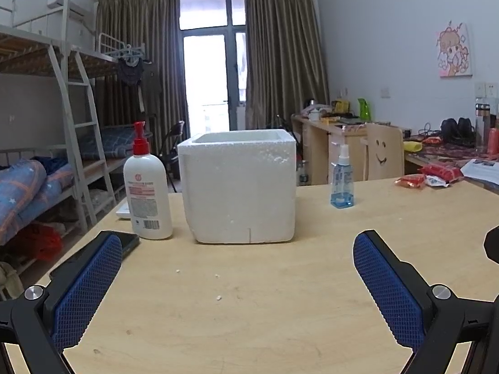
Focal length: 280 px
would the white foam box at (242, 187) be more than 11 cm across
Yes.
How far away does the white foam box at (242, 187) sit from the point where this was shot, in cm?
Around 39.8 cm.
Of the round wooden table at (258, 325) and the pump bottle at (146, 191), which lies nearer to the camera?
The round wooden table.
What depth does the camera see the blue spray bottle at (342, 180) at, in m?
Around 0.523 m.
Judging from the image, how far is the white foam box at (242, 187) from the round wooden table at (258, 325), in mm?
Around 200 mm.
